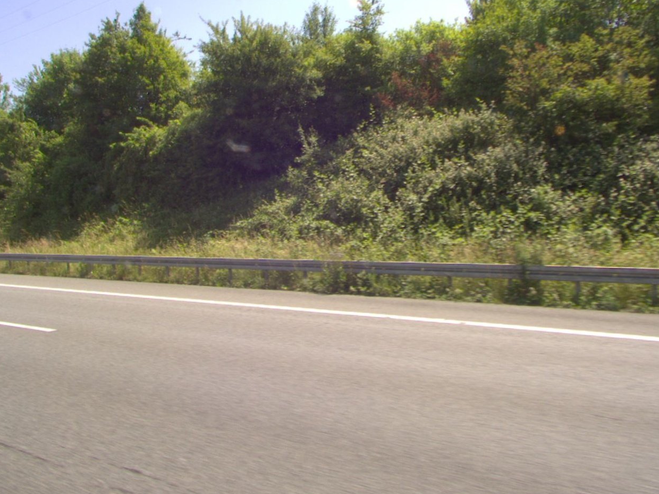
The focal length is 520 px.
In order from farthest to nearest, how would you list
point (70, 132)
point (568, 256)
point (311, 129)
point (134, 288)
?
1. point (70, 132)
2. point (311, 129)
3. point (134, 288)
4. point (568, 256)

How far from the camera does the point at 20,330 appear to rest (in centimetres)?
793

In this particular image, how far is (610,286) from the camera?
37.3ft

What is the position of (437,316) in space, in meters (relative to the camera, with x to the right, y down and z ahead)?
(1.92, 1.21, 9.67)

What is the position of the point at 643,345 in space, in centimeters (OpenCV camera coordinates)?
(420, 127, 743)

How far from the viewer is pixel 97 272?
18.6 metres

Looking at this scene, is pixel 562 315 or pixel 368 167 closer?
pixel 562 315

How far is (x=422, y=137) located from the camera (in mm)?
19355

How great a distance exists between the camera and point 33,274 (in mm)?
19149

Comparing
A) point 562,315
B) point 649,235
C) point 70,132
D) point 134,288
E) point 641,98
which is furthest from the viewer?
point 70,132

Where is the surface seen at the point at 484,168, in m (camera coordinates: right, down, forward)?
(4.78, -2.35, 16.56)

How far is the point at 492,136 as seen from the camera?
18593mm

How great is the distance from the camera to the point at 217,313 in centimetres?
986

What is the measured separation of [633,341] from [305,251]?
9.18m

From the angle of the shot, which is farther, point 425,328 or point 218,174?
point 218,174

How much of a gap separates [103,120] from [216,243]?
49.6ft

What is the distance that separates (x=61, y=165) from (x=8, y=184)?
7952 millimetres

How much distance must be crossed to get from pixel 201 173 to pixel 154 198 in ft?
8.98

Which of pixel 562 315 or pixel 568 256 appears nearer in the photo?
pixel 562 315

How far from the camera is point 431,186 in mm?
17286

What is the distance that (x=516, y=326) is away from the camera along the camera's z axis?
880cm

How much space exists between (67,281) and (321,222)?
8.47m

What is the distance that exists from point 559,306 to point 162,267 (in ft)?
39.4
